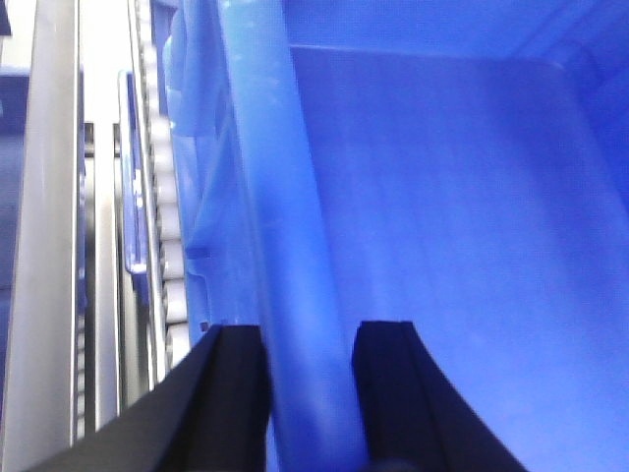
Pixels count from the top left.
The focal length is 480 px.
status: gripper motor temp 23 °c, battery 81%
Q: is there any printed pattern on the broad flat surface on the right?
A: no, it looks plain and smooth with no printed pattern.
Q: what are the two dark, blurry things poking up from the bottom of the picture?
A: they're the fingers of the gripper.
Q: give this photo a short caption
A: gripper at a blue bin's edge
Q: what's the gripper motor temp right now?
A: the gripper motor is at 23 °c.
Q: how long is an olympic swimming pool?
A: an olympic swimming pool is 50 metres long.
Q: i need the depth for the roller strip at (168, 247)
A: 15.5 inches
